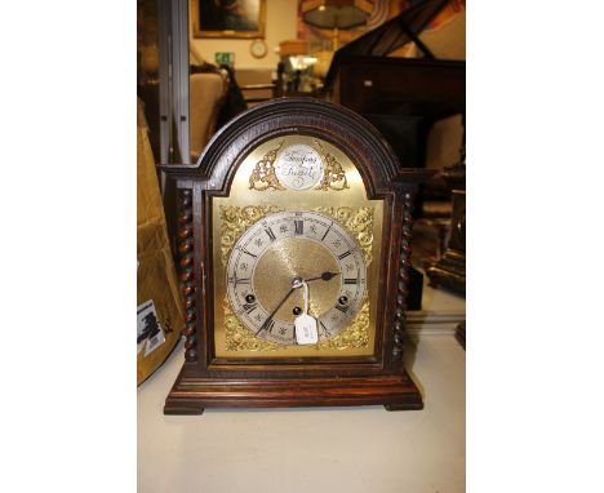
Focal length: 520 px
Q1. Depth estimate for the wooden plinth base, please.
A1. 616 mm

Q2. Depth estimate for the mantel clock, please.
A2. 623 mm

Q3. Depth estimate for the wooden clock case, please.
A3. 606 mm

